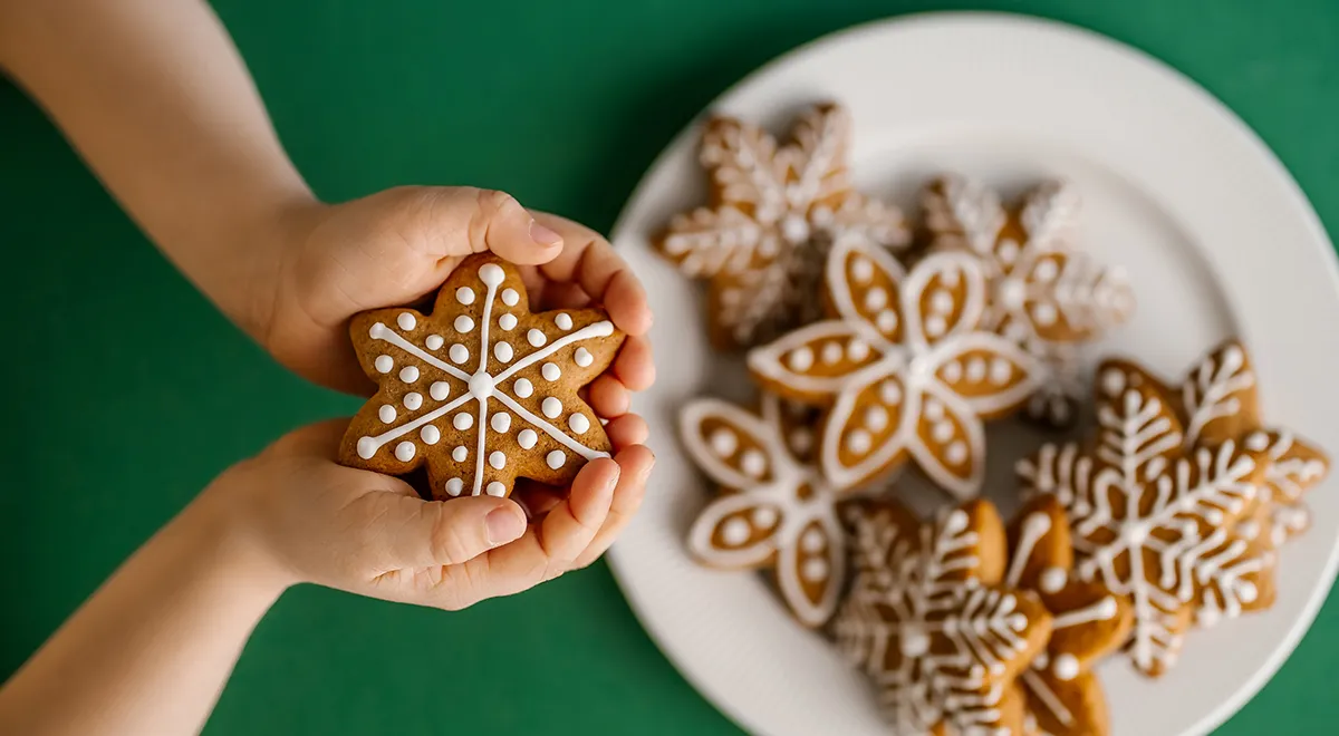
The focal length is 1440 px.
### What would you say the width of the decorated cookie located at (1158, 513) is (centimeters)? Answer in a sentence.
For the decorated cookie located at (1158, 513), the width is 7.8 cm.

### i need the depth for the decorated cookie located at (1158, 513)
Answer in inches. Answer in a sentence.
The decorated cookie located at (1158, 513) has a depth from the camera of 16.5 in.

